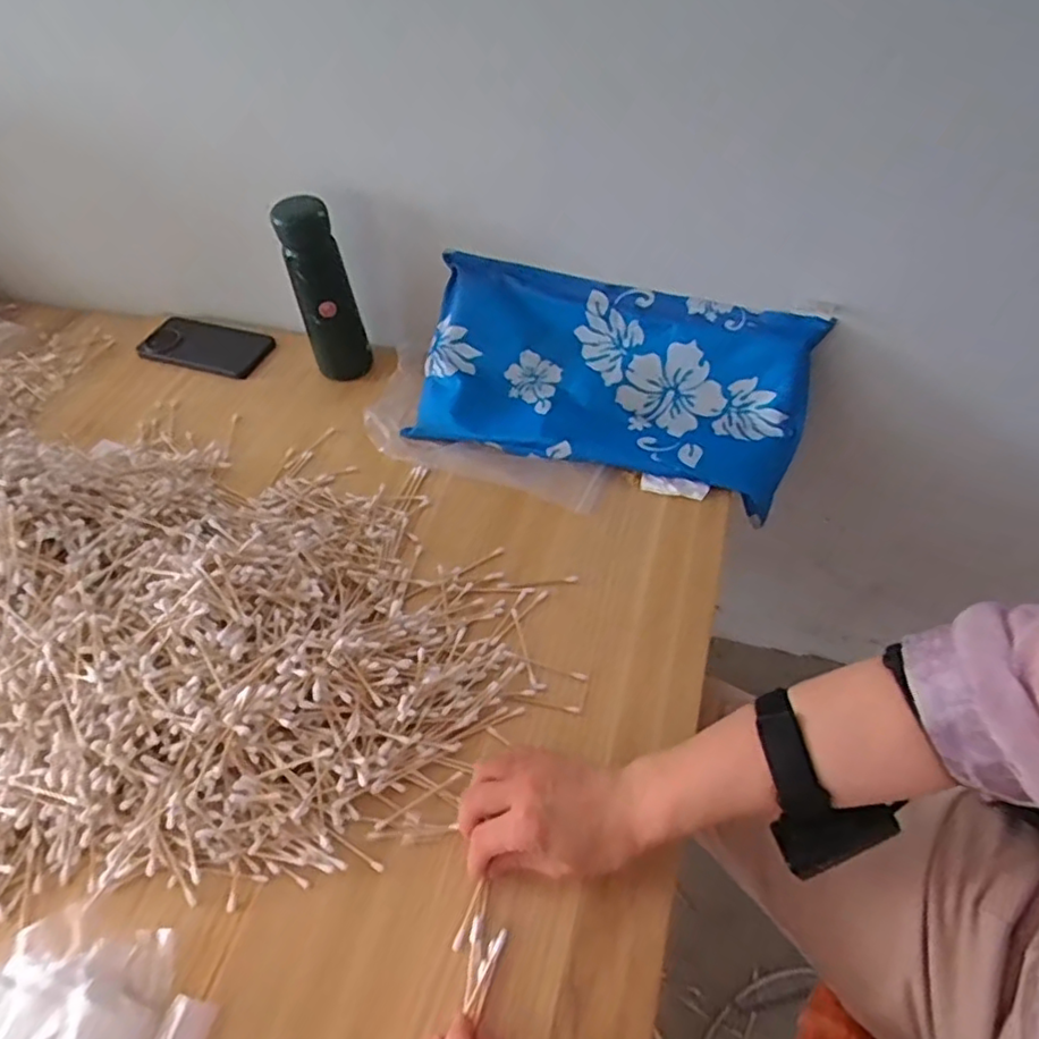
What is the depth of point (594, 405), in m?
0.64
